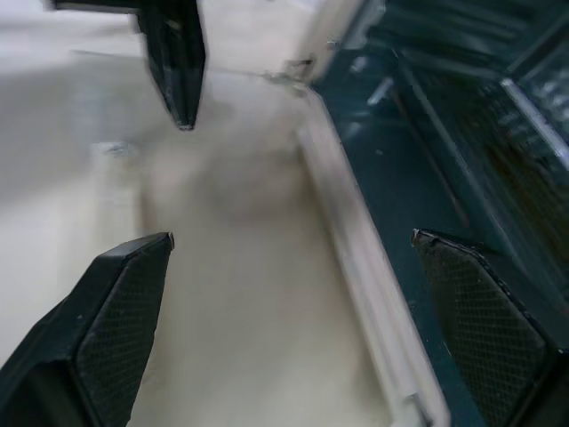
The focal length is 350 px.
**Question:** Looking at this photo, what's the depth of the spot at pixel (498, 30)?
**Answer:** The spot at pixel (498, 30) sits 28.8 centimetres from the camera.

**Question:** Which is the more distant of the spot at pixel (446, 17) and the spot at pixel (97, 358)?
**Answer:** Between the spot at pixel (446, 17) and the spot at pixel (97, 358), the greater distance from the camera belongs to the spot at pixel (446, 17).

**Question:** Along the viewing direction, how far away is the spot at pixel (328, 217)?
**Answer:** The estimated depth of the spot at pixel (328, 217) from the camera is 21.9 centimetres.

**Question:** depth from camera for the spot at pixel (152, 44)
**Answer:** The camera is separated from the spot at pixel (152, 44) by 15.6 centimetres.

**Question:** Range to the spot at pixel (376, 42)?
**Answer:** In this image, the depth of the spot at pixel (376, 42) is roughly 24.4 centimetres.

